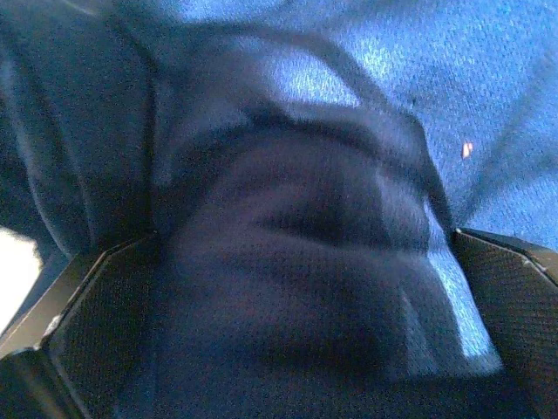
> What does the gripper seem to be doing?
It seems to be grasping or handling a piece of fabric, perhaps to pick it up or fold it.
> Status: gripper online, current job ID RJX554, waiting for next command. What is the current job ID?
RJX554
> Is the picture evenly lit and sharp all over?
No, it is blurry in places, with dark shadows in the folds and a bright patch at the left edge.
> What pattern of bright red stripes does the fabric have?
The fabric has no red stripes; it is plain blue.
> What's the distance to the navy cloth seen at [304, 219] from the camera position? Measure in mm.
88 millimetres
